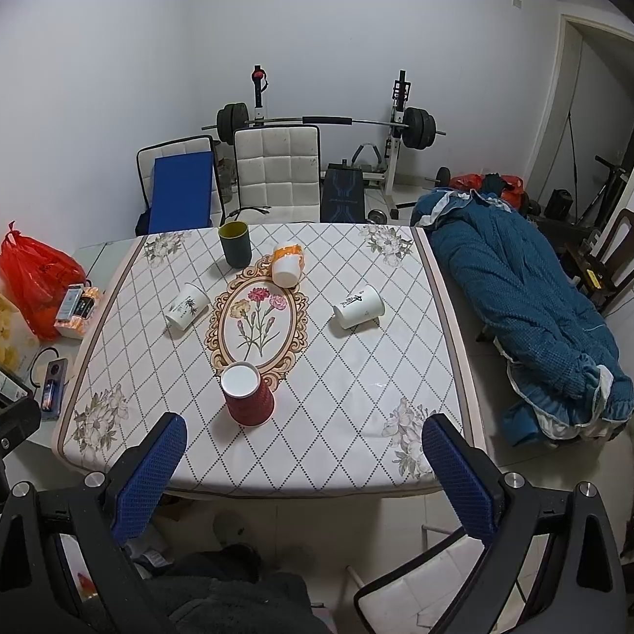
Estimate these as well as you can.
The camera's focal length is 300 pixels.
**Question:** To close the gap between the white quilted chair at (279, 171) and the blue-backed chair at (181, 190) by moving only the blue-backed chair at (181, 190), which way should the arm slide it in the image, right or left?
1) left 2) right
**Answer:** 2

**Question:** Interpolating halfway from the white quilted chair at (279, 171) toward the blue-backed chair at (181, 190), is the new point to the right or left of where you started?
1) left 2) right
**Answer:** 1

**Question:** Compared with the spot now at the image centre, does the blue quilted garment at (525, 303) slip out of the picture earlier or later when the camera turns left?
1) earlier 2) later
**Answer:** 1

**Question:** After a vertical flip of this frame, where would the blue quilted garment at (525, 303) appear: left or right?
1) right 2) left
**Answer:** 1

